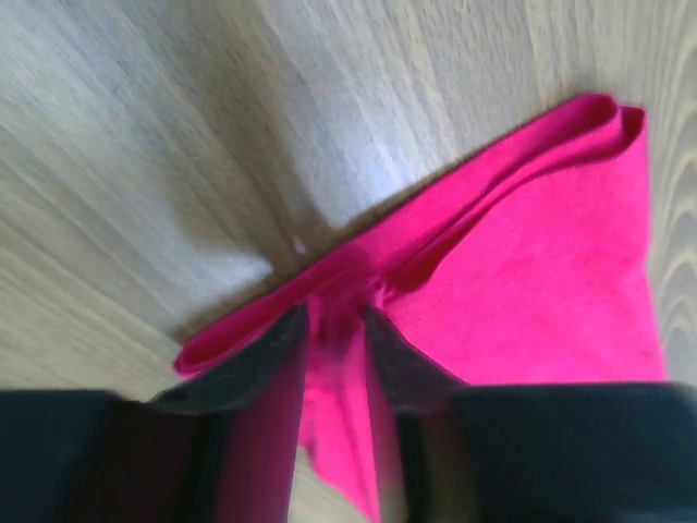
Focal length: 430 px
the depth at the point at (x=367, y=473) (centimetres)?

22.7 centimetres

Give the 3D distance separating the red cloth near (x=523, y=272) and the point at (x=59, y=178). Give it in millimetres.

168 millimetres

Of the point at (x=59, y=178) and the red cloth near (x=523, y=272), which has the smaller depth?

The point at (x=59, y=178)

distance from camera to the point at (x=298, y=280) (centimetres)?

15.6 centimetres

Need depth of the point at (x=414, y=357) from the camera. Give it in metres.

0.094 metres

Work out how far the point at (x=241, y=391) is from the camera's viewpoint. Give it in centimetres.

7.5 centimetres

